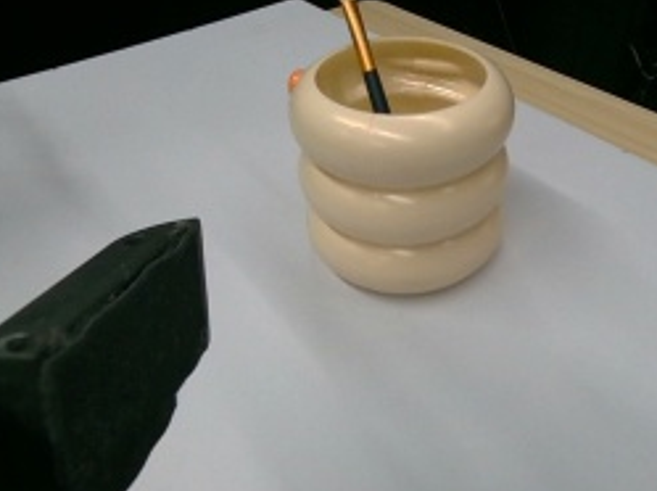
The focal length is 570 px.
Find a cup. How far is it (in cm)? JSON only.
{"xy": [405, 167], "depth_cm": 22.9}
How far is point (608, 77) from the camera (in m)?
1.345
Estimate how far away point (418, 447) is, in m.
0.220
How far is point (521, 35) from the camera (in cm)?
143.8
